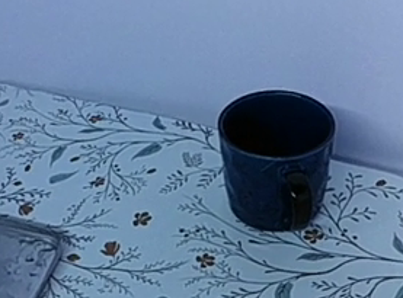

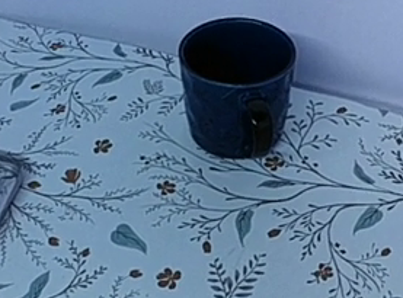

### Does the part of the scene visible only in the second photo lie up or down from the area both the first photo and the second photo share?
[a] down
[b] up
[a] down

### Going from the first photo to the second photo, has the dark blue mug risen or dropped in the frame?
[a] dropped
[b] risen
[b] risen

